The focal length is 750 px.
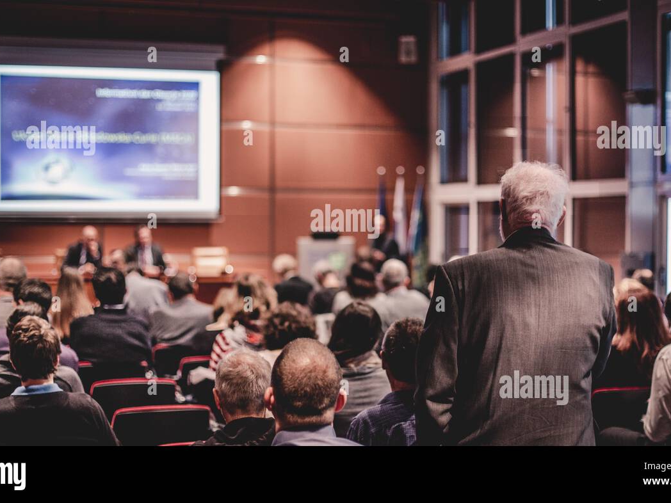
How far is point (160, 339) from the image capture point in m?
5.13

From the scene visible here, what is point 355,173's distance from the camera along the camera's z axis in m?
10.2

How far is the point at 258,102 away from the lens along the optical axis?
385 inches

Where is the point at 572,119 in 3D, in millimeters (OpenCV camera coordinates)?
(2668, -1491, 8419)

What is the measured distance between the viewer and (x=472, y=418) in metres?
1.75

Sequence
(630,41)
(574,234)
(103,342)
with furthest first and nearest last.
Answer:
(574,234), (630,41), (103,342)

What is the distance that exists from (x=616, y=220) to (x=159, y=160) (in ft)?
18.7

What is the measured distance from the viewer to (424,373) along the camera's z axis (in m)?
1.73

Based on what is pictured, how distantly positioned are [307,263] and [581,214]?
11.1 ft

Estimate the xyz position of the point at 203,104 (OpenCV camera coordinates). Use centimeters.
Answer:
(-165, -185, 945)

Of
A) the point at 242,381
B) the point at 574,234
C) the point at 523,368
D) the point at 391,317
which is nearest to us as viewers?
the point at 523,368

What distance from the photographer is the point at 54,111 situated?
8942mm

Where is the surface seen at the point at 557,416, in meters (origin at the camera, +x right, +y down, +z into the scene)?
(0.52, 0.39, 1.76)

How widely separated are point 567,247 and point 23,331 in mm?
1936

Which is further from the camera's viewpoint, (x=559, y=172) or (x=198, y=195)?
(x=198, y=195)

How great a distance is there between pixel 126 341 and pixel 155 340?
1010 millimetres

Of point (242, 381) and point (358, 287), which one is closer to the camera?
point (242, 381)

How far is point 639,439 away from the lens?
10.2 ft

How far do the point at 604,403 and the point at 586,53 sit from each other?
263 inches

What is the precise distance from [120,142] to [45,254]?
64.7 inches

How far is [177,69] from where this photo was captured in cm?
935

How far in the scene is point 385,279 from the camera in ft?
18.7

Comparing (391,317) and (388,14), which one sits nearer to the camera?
(391,317)
